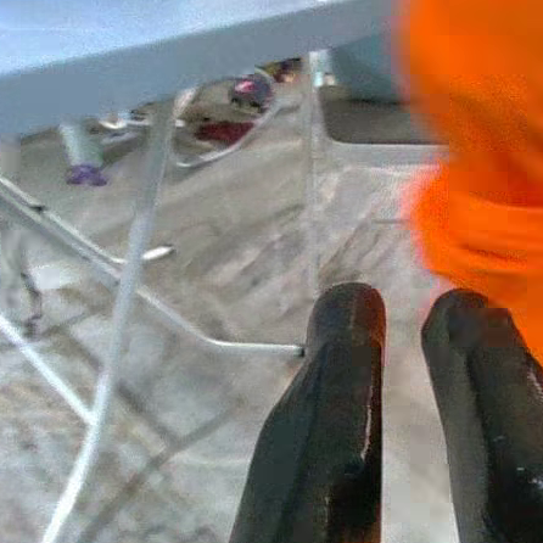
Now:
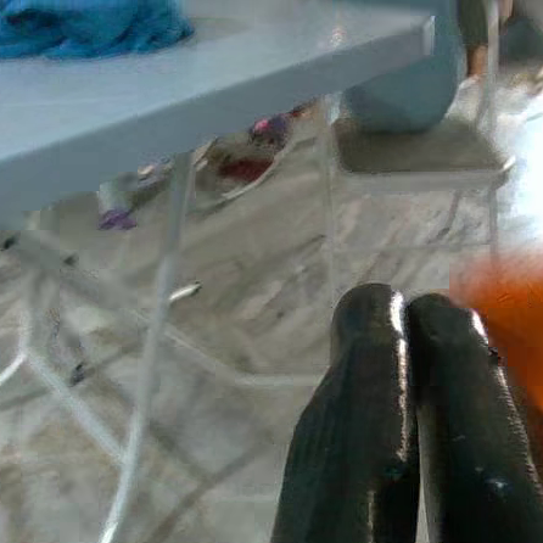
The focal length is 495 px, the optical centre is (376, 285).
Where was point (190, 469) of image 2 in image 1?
[158, 431]
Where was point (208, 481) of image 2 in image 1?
[177, 443]
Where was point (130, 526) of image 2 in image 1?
[95, 485]
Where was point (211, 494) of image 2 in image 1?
[179, 456]
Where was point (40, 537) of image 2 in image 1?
out of view
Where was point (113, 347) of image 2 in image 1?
[80, 306]
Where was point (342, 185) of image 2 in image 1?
[324, 153]
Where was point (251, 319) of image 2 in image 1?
[225, 285]
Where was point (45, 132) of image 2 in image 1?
[15, 59]
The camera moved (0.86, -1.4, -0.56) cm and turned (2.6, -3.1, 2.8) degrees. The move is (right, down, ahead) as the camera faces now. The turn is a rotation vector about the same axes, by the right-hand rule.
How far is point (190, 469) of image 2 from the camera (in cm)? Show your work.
Same point in image 1: (158, 431)
Lens distortion: small
Corrected for the turn = (158, 431) rotated by (-2.6, 3.1, -2.8) degrees = (194, 462)
Disparity in y = 462 - 469 = -7 px, too small to triangulate
Depth ≈ 91.0 cm
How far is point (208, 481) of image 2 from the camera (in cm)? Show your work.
Same point in image 1: (177, 443)
Lens distortion: small
Corrected for the turn = (177, 443) rotated by (-2.6, 3.1, -2.8) degrees = (213, 474)
Disparity in y = 474 - 481 = -7 px, too small to triangulate
Depth ≈ 89.3 cm
